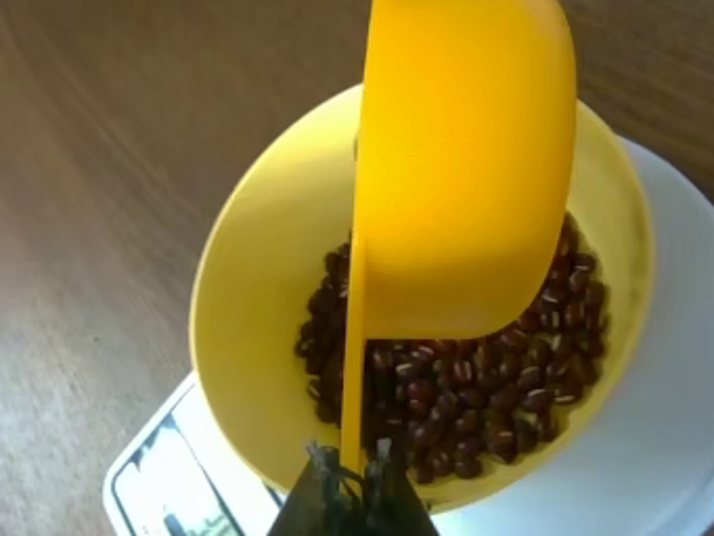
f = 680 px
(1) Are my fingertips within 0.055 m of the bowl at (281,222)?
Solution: No
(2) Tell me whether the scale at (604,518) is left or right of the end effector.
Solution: right
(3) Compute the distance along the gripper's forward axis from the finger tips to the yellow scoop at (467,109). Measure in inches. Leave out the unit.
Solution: 1.4
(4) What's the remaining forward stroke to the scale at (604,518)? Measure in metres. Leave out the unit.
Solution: 0.051
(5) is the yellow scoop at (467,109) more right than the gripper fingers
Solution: Yes
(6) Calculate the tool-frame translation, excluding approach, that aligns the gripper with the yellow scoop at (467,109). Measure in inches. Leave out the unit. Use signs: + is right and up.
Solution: (0.7, 1.7)
